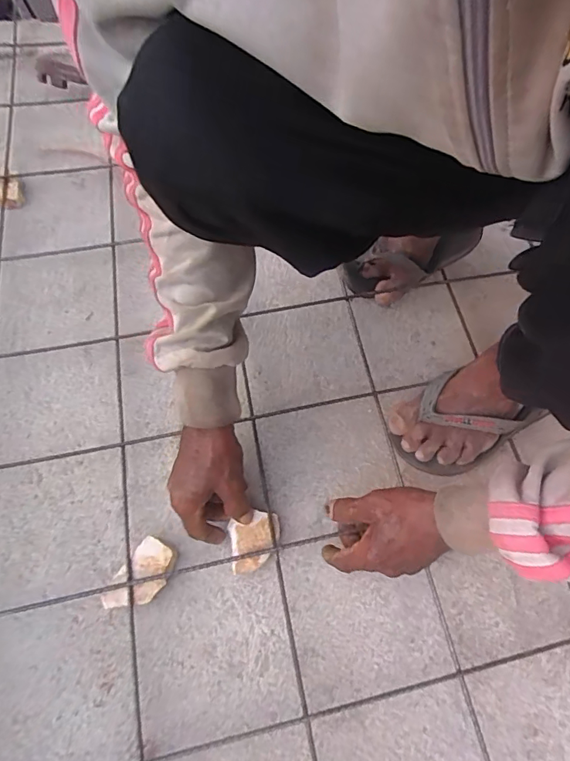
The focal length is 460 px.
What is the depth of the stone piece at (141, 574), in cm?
46.9
